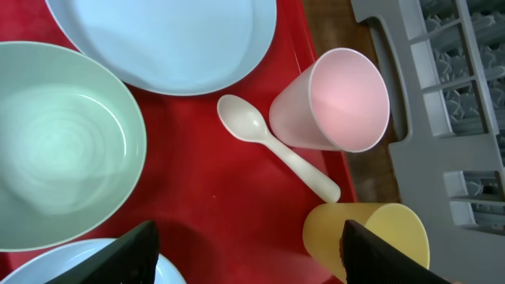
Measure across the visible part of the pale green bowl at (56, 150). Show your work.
Actual span ≈ 11.5 cm
Edges: (73, 51), (73, 239)
Span in pixels = 239 - 51 = 188 px
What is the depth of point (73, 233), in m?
0.152
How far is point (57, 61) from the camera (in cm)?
16.8
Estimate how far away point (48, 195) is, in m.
0.182
